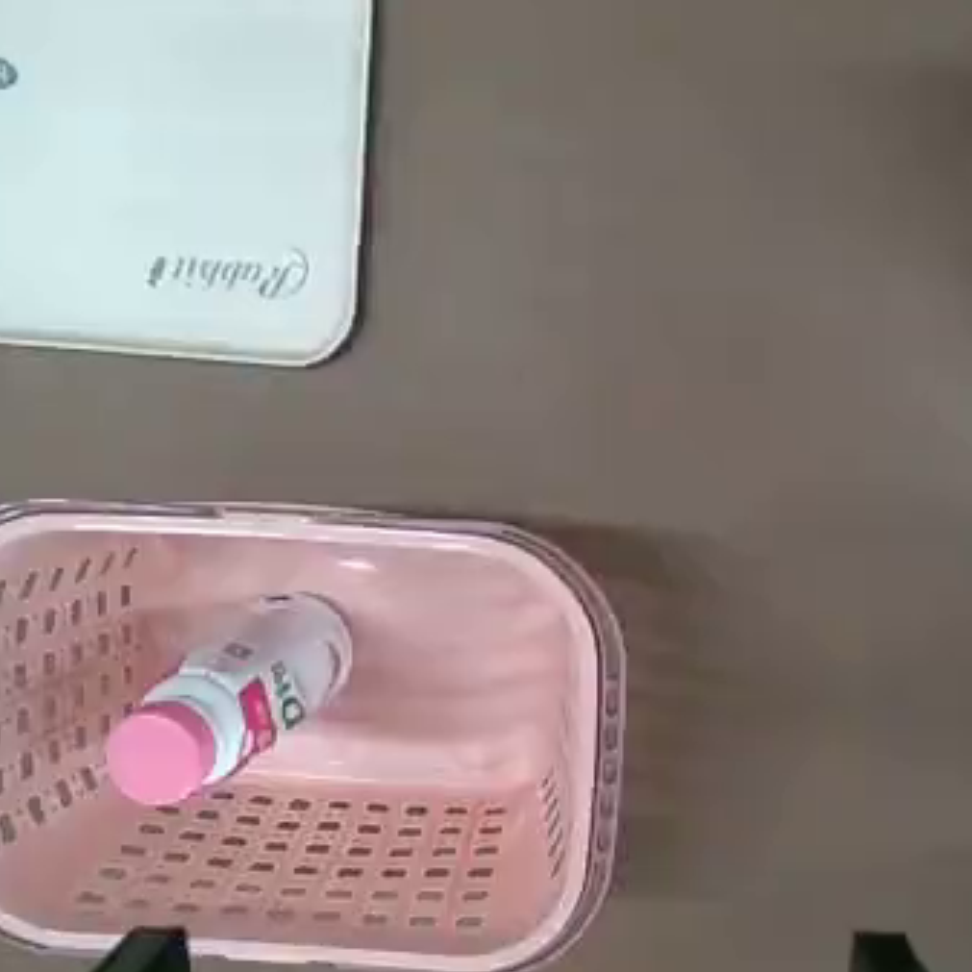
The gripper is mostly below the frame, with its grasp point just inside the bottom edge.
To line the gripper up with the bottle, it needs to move 14.7 cm to the left.
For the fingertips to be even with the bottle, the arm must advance 30.6 cm.
